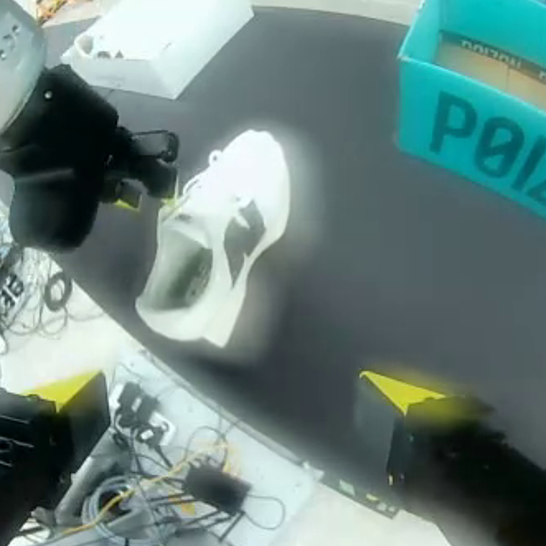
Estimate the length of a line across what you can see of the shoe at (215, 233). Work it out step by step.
Real size: about 11.9 cm
Endpoints: (163, 207), (258, 255)
Apparent size = sqrt((258 - 163)^2 + (255 - 207)^2) = 106 px
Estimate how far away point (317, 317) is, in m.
0.385
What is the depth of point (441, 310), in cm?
33.8
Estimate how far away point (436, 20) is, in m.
0.397
